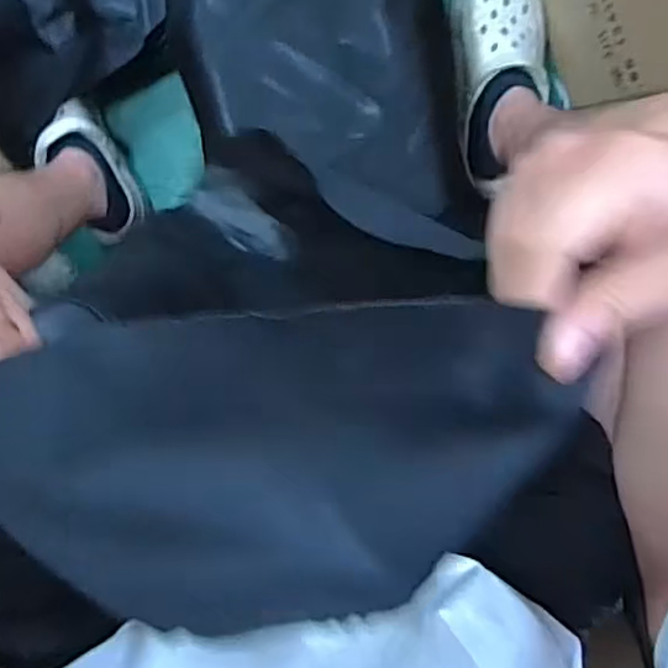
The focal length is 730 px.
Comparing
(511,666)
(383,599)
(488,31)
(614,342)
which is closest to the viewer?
(614,342)

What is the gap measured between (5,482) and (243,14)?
56.9 centimetres

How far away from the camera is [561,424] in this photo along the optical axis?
0.28 meters

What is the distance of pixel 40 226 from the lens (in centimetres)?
63.8

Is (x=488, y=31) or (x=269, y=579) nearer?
(x=269, y=579)

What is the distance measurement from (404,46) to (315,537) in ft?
1.81

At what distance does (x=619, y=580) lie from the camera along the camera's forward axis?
46.6 cm

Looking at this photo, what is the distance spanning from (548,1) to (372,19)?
29.4 cm

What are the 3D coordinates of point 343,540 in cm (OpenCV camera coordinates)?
(0.3, 7.7, 27.6)

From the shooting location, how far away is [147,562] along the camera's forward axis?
0.847ft

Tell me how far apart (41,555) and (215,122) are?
0.55 m

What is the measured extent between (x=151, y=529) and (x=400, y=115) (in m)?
0.55

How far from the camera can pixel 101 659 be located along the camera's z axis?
379mm

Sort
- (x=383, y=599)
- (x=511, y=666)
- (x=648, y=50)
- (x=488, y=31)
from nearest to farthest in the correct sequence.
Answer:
(x=383, y=599) → (x=511, y=666) → (x=648, y=50) → (x=488, y=31)

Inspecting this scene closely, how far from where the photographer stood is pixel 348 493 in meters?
0.27

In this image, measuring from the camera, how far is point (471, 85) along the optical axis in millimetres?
850

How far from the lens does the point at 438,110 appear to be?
0.72m

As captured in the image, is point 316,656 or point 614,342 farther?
point 316,656

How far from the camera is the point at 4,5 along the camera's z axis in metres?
0.76

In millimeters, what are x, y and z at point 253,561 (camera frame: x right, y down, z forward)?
(-30, 83, 269)

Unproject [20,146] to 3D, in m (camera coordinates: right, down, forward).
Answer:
(-0.384, -0.230, 0.850)

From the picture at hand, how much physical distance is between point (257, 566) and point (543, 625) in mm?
247
